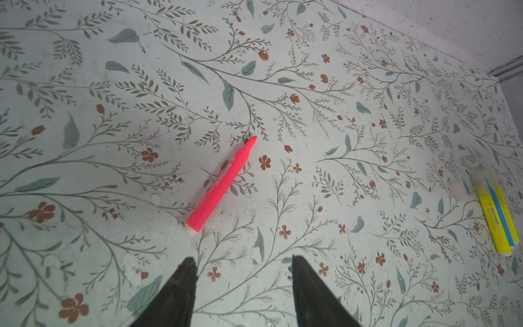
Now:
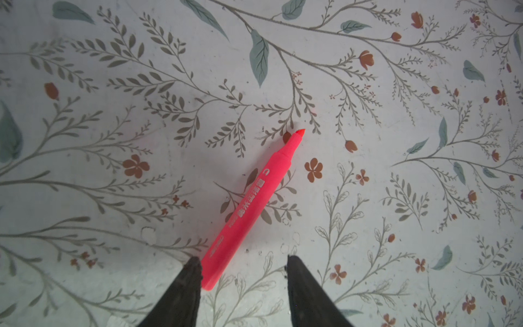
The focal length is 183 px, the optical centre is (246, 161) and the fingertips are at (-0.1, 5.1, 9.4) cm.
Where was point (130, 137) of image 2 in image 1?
[147, 137]
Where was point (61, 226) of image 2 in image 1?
[98, 190]
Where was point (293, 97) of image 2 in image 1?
[250, 118]
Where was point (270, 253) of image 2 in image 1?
[237, 215]
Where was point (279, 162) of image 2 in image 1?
[241, 154]
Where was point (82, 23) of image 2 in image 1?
[122, 73]
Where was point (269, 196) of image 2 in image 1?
[235, 175]
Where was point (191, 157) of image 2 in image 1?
[185, 151]
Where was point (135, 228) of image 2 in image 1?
[147, 194]
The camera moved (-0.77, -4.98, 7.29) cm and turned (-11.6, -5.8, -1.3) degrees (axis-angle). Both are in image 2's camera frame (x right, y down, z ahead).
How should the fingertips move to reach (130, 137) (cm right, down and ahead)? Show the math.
Same point in image 1: (147, 137)
Lens distortion: small
Without the rotation = (147, 137) rotated by (11.6, 5.8, 1.3) degrees = (167, 98)
Parallax in y = 98 - 137 = -39 px
Pixels from centre = 98 - 161 = -63 px
Depth = (focal length * move down - pixels from centre * move ahead) / parallax = (183 * (-4.98) - (-63) * 7.29) / (-39) = (-911.34 - (-459.27)) / (-39) = -452.07 / (-39) = 11.6 cm
Right of the camera = (x - centre x) * depth / focal length = (130 - 246) * 11.6 / 183 = -7.4 cm
Down from the camera = (y - centre y) * depth / focal length = (137 - 161) * 11.6 / 183 = -1.5 cm
Offset = (right, down, depth) - fingertips = (-7.4, -1.5, 11.6) - (-0.1, 5.1, 9.4) = (-7.3, -6.6, 2.2) cm
Is that point where the fingertips would close? no
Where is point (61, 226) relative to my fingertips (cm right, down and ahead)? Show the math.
Same point in image 1: (98, 190)
Lens distortion: small
Without the rotation = (98, 190) rotated by (11.6, 5.8, 1.3) degrees = (127, 149)
Parallax in y = 149 - 226 = -77 px
Pixels from centre = 149 - 161 = -12 px
Depth = (focal length * move down - pixels from centre * move ahead) / parallax = (183 * (-4.98) - (-12) * 7.29) / (-77) = (-911.34 - (-87.48)) / (-77) = -823.86 / (-77) = 10.7 cm
Right of the camera ~ -10.8 cm
Down from the camera ~ 3.6 cm
Offset = (right, down, depth) - fingertips = (-10.8, 3.6, 10.7) - (-0.1, 5.1, 9.4) = (-10.7, -1.5, 1.3) cm
Is that point where the fingertips would close? no
